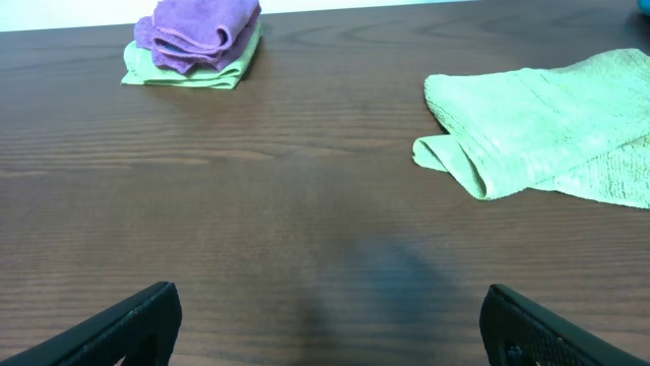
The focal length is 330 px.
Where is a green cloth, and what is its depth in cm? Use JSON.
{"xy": [546, 127], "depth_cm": 33.1}
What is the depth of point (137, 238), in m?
0.26
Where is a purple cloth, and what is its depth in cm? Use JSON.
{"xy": [201, 21], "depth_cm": 36.3}
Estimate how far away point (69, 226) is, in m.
0.27
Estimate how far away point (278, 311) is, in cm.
21.9
